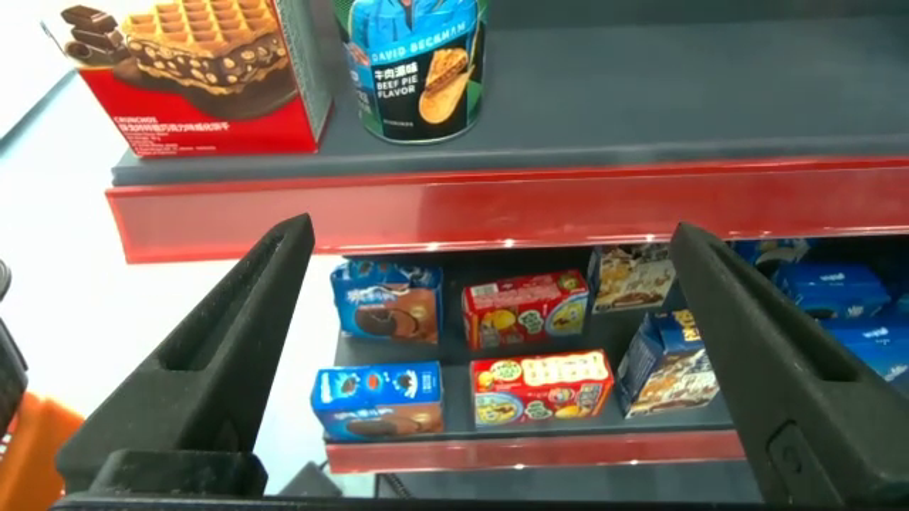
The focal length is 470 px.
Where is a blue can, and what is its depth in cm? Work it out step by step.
Location: (416, 71)
Opposite edges: (351, 72), (482, 72)
Size in the image = 482 − 351 = 131 px
Actual size ≈ 6.3 cm
Distance = focal length × actual size ÷ size in the image = 470 × 6.3 ÷ 131 = 22.6 cm
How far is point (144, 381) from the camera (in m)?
0.076
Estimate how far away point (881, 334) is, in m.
0.466
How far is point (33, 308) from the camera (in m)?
1.339
